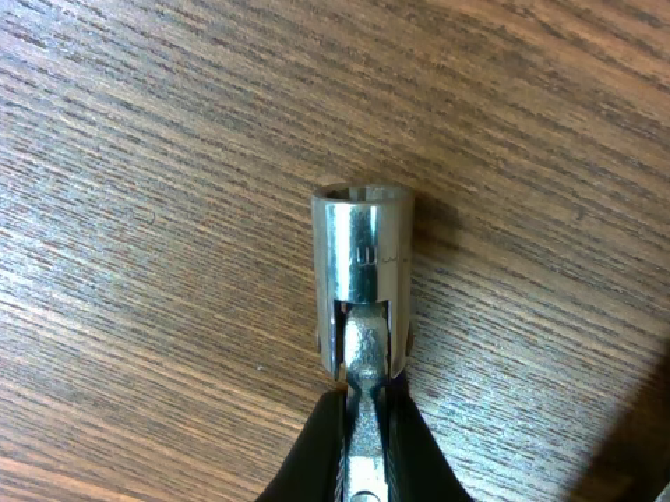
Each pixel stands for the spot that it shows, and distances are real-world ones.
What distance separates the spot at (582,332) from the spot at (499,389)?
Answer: 0.021 metres.
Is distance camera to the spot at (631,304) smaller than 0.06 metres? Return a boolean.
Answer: False
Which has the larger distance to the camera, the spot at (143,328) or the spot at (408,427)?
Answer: The spot at (143,328).
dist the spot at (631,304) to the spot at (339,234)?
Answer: 0.060 metres.
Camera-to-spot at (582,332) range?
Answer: 0.087 metres.
